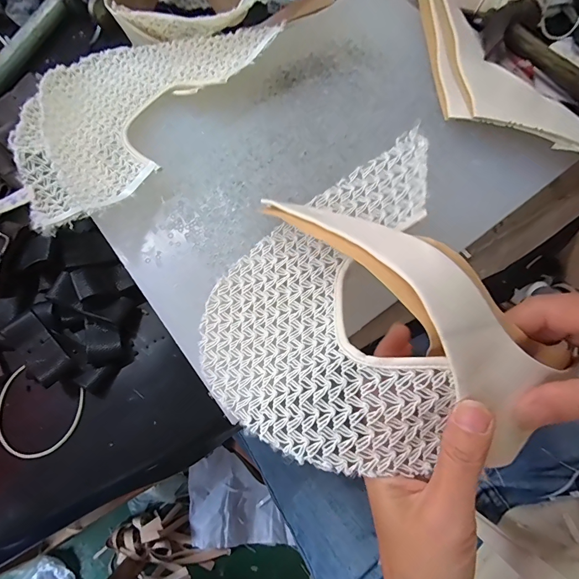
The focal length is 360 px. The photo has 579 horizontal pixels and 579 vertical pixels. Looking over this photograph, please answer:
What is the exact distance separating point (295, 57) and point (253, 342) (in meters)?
0.270

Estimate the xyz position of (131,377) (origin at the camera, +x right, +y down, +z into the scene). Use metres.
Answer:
(-0.125, 0.070, 0.273)

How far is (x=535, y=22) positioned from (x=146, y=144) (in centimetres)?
42.9

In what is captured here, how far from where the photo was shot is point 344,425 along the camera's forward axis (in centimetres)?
18.5

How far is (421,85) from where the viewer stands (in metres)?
0.332

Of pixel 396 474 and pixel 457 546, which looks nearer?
pixel 457 546

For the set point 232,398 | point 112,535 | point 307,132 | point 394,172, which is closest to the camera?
point 232,398

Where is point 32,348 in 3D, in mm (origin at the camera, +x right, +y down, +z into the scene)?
(-193, 45, 257)

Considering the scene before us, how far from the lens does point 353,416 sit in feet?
0.607

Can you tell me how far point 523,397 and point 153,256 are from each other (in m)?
0.241

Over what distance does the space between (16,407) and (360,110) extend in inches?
14.52

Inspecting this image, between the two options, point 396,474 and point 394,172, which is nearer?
point 396,474

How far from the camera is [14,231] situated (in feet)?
0.931

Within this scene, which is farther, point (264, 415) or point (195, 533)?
point (195, 533)

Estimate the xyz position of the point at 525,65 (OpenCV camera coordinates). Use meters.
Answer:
(0.232, -0.220, 0.388)

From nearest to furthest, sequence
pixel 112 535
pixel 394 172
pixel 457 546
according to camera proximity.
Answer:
pixel 457 546 < pixel 394 172 < pixel 112 535

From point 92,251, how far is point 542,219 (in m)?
0.381

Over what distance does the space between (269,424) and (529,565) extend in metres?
0.200

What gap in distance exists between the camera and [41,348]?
259mm

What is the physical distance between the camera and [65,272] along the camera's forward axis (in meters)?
0.276

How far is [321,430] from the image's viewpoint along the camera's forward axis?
0.188 m

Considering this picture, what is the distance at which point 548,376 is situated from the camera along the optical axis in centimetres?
19.3

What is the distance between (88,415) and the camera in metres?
0.258
